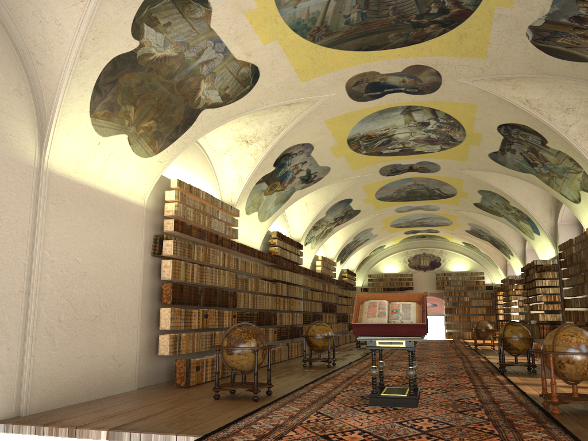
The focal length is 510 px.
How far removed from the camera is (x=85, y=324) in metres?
9.50

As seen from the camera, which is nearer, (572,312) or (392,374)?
(392,374)

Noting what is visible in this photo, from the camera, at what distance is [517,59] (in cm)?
1090

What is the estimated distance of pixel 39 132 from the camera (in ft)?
28.7

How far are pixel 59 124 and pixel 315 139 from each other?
8.65 meters

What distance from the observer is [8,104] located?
812 cm

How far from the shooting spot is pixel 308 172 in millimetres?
18172

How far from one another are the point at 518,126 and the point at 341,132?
508 centimetres

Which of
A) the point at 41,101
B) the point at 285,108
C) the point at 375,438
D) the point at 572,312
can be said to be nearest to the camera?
the point at 375,438

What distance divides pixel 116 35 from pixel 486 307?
34.6m

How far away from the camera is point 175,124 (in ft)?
37.1

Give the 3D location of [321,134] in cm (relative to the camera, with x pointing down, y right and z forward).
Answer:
(-296, 86, 1572)

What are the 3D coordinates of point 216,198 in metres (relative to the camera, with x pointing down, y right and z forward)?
(-0.88, -2.15, 14.09)

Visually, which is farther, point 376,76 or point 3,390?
point 376,76

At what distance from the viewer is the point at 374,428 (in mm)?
7022

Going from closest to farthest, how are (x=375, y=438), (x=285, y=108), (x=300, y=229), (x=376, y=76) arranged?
(x=375, y=438) → (x=376, y=76) → (x=285, y=108) → (x=300, y=229)

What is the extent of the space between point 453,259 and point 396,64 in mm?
28676

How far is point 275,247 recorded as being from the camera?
19476mm

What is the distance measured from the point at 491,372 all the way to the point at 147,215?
1020cm

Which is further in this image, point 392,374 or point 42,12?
point 392,374

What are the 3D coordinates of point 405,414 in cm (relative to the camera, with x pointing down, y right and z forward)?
(289, 176, 803)

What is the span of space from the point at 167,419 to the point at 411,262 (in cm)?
3335

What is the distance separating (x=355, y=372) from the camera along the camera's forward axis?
14118 millimetres
